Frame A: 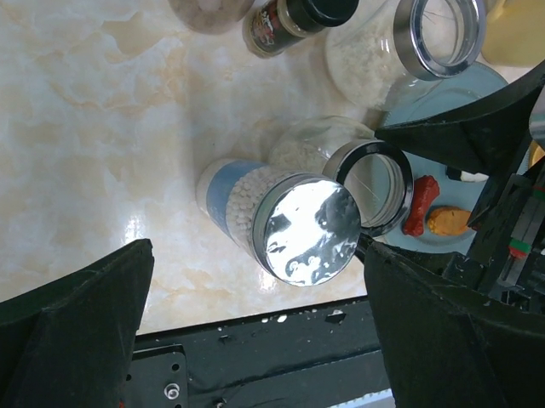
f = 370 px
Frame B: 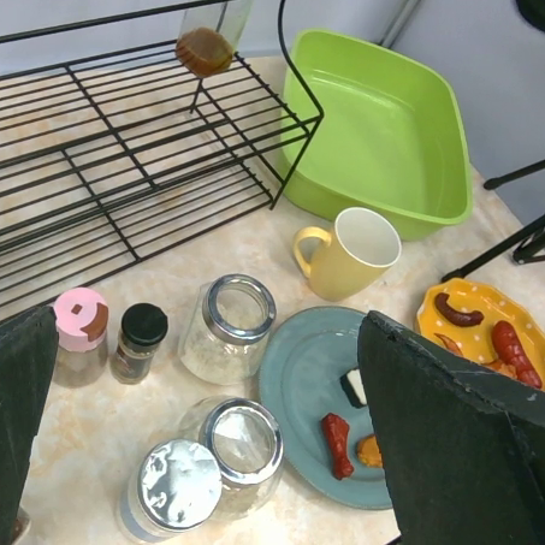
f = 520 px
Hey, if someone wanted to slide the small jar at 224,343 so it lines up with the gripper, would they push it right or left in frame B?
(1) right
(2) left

(2)

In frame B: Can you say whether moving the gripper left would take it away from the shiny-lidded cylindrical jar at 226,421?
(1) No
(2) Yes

(2)

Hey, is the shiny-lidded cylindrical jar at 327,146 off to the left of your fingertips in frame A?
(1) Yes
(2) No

(2)

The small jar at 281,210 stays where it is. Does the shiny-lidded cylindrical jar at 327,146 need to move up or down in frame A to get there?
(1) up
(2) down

(2)

